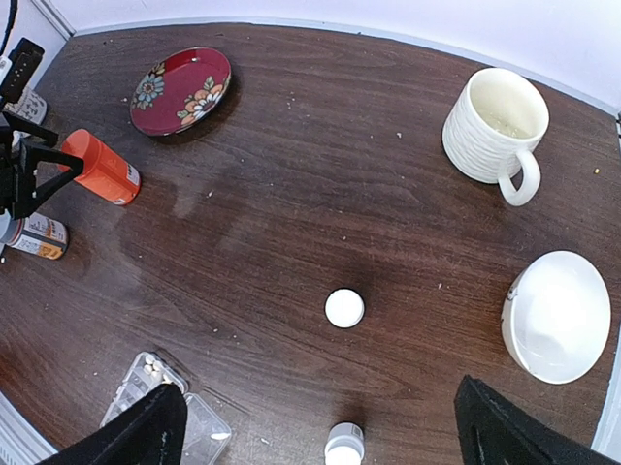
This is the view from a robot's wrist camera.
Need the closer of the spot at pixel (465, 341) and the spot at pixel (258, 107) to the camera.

spot at pixel (465, 341)

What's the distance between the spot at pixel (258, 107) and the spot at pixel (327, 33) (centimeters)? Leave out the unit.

16.1

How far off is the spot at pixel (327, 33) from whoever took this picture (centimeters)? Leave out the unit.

41.9

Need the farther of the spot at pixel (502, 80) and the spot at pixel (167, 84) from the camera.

spot at pixel (167, 84)

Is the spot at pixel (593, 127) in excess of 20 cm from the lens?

yes

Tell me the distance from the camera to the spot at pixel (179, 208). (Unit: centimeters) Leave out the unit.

36.1

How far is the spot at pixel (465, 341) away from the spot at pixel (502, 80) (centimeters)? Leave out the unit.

26.6

